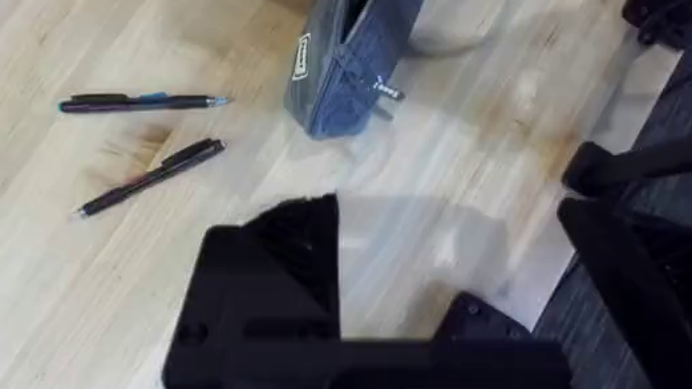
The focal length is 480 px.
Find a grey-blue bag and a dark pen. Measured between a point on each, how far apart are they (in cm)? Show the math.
Grey-blue bag: pixel (353, 40), depth ~ 34.9 cm
Dark pen: pixel (203, 150), depth ~ 41.9 cm
Offset in the image plane ~ 14.9 cm
Depth offset = 41.9 - 34.9 = 7.0 cm
Total distance = sqrt(offset in the image plane**2 + depth offset**2) = sqrt(14.9**2 + 7.0**2) = 16.5 cm
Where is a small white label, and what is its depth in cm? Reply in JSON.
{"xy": [300, 68], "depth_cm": 39.2}
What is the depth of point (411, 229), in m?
0.425
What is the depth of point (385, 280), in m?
0.419
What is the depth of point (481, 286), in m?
0.421
